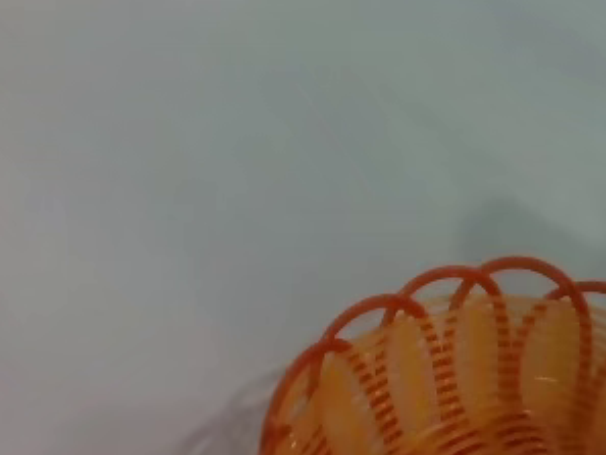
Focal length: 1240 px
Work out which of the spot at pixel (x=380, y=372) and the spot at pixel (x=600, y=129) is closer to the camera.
The spot at pixel (x=380, y=372) is closer.

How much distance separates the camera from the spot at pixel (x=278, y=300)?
39.0 cm, roughly.

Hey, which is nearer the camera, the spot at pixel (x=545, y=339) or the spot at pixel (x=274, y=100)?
The spot at pixel (x=545, y=339) is nearer.

